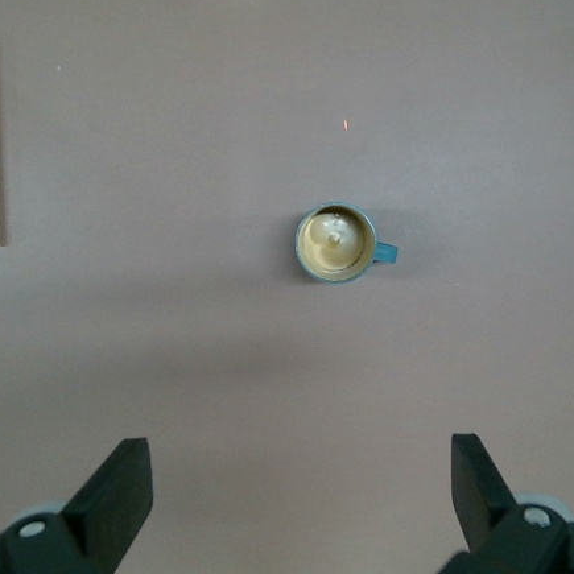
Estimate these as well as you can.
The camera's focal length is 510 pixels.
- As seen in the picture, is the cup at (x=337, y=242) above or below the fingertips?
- Above.
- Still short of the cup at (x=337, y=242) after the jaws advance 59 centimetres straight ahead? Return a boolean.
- False
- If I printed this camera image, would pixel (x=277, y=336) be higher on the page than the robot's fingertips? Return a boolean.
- True.
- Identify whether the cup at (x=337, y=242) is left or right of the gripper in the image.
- Right.
